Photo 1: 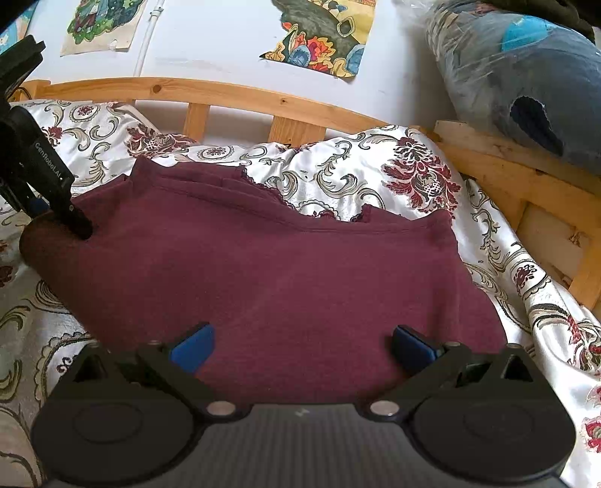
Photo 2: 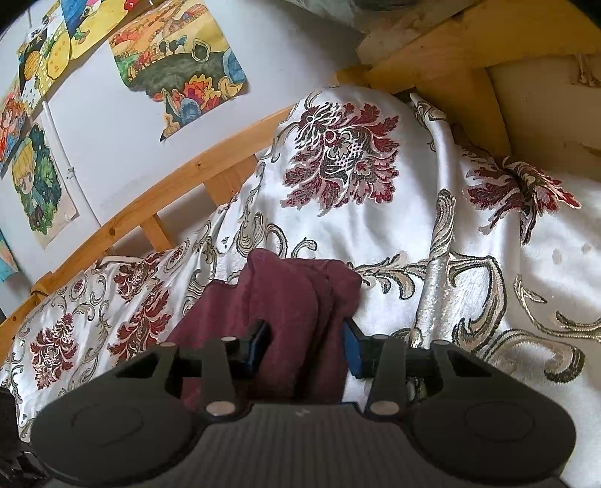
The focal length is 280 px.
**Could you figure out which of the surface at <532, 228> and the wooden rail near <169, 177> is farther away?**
The wooden rail near <169, 177>, it's more distant.

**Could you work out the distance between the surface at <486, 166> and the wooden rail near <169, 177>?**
Estimated: 0.546 m.

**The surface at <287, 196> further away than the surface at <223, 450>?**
yep

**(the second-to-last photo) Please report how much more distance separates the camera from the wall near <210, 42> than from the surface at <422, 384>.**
About 0.411 m.

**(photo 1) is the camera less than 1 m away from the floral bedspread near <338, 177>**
yep

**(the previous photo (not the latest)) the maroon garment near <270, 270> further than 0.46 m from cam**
nope

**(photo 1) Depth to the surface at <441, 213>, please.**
Estimated at 0.255 m.

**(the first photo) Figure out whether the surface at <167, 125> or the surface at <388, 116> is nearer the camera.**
Closer: the surface at <167, 125>

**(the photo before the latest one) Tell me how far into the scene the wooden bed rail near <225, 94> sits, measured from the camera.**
Maybe 0.491 m.

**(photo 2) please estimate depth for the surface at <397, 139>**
The depth is 0.264 m.

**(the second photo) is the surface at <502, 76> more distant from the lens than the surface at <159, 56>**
nope

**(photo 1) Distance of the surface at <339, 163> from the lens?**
0.428 m or so.

